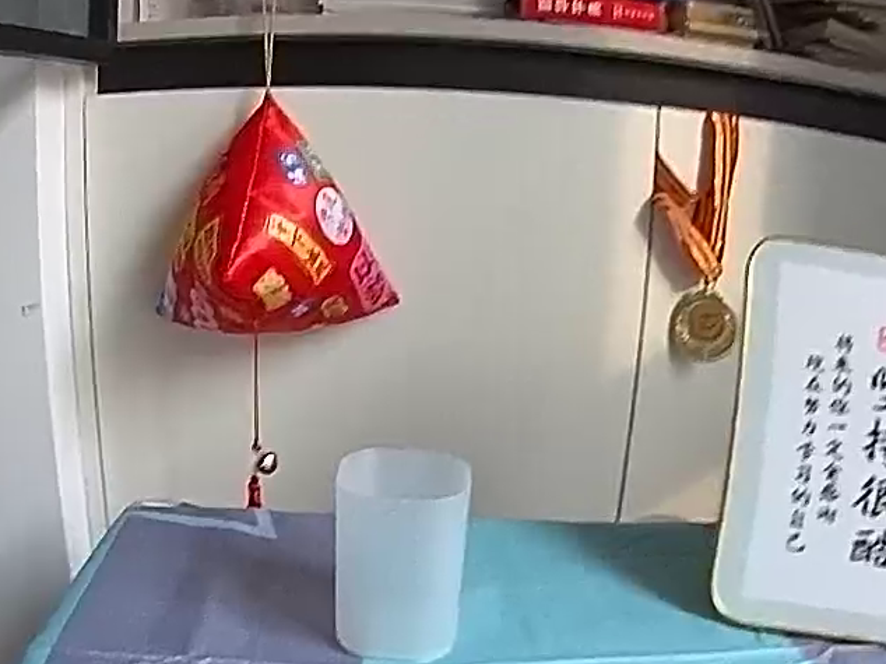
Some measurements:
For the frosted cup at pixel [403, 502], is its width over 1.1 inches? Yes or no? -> Yes.
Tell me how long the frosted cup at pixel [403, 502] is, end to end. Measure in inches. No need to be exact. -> 4 inches.
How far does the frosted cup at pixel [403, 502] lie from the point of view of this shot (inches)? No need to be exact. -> 16 inches.
